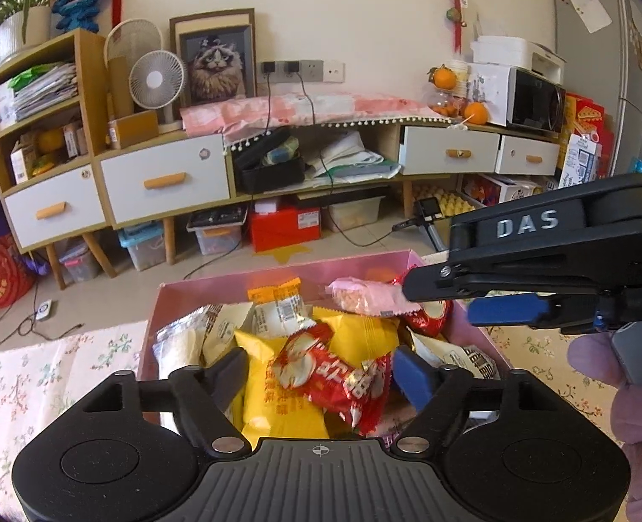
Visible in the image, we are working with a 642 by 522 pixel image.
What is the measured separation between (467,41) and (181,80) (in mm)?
1197

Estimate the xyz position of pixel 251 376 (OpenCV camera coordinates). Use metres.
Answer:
(-0.042, 0.069, 0.178)

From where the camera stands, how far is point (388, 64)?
106.9 cm

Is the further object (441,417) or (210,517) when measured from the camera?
(441,417)

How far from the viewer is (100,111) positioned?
2.238 feet

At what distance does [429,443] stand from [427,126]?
3.514 feet

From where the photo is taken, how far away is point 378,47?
1.02 m

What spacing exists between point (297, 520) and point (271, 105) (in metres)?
0.95

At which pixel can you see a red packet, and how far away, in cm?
[342,377], 14.8 cm

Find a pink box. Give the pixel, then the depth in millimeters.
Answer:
[278,272], 289 millimeters

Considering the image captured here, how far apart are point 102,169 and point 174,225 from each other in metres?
0.30

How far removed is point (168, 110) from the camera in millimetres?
839

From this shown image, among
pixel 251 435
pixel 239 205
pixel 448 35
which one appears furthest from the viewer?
pixel 448 35

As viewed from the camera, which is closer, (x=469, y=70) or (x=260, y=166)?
(x=260, y=166)

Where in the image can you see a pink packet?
(359, 299)

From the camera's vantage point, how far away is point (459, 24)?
1.00m

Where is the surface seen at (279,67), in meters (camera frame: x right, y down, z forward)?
(-0.144, -0.678, 0.952)

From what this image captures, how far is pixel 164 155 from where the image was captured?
75.2 centimetres

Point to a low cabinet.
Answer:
[164,183]

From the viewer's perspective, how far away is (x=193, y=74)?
86.5cm

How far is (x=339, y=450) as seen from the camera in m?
0.06

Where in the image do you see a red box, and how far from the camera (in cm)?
(285, 227), 100.0 cm
